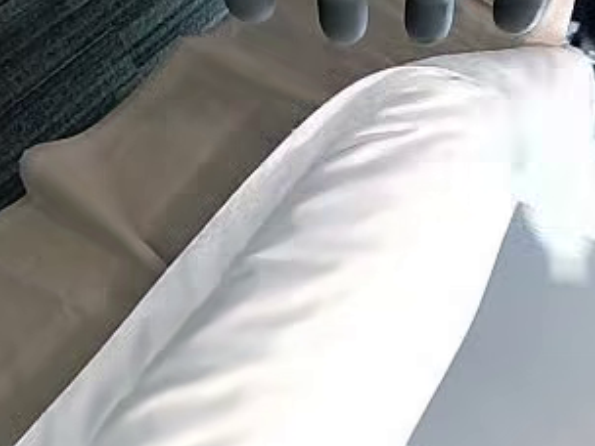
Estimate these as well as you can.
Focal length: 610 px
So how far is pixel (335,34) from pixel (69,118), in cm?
77.7
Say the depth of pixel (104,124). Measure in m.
0.617
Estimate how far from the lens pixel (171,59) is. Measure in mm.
644
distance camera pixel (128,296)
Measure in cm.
51.9
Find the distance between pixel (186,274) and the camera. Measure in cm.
50.7
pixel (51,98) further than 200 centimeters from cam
nope
